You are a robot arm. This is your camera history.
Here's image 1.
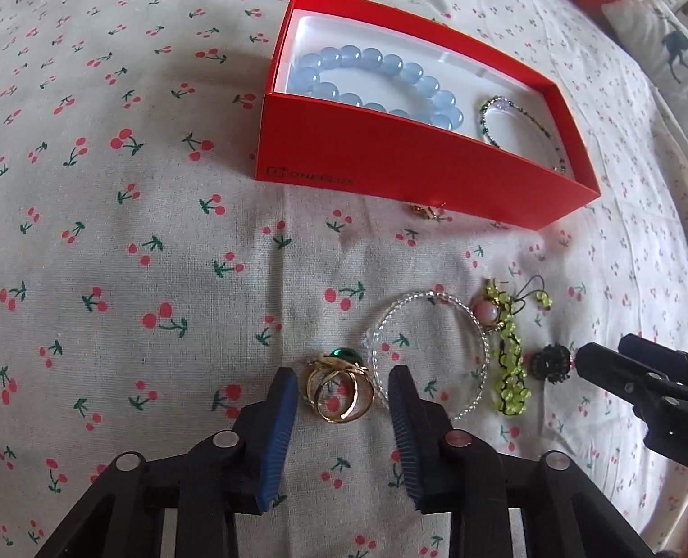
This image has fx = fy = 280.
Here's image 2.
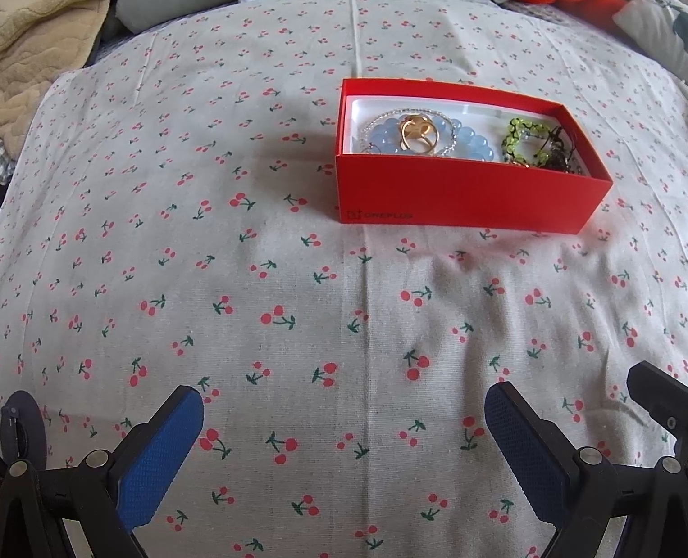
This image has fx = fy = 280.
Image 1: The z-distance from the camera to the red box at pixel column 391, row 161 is 13.5 cm.
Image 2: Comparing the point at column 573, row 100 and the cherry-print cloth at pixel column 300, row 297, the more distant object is the point at column 573, row 100.
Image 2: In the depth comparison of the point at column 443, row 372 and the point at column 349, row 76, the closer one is the point at column 443, row 372.
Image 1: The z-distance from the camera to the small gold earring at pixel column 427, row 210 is 16.9 cm.
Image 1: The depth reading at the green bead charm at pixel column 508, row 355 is 15.6 cm.
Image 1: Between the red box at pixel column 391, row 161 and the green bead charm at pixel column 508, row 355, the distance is 11.4 cm.
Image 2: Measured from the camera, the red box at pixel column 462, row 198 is 18.7 cm away.
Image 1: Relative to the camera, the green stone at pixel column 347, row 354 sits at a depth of 13.8 cm.
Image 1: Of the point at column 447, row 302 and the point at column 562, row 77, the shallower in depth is the point at column 447, row 302.
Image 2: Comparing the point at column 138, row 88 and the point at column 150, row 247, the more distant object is the point at column 138, row 88.
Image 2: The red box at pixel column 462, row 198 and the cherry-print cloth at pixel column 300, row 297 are 11.2 cm apart.
